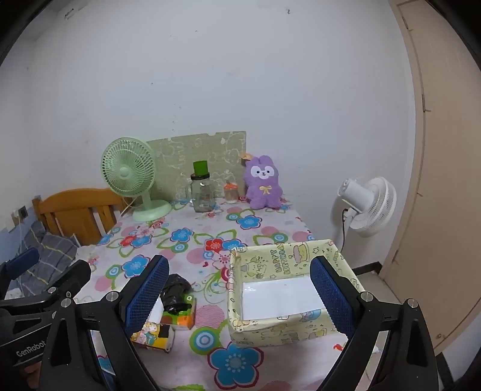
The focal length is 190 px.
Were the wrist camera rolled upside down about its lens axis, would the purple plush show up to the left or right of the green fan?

left

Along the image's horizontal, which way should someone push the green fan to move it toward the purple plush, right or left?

right

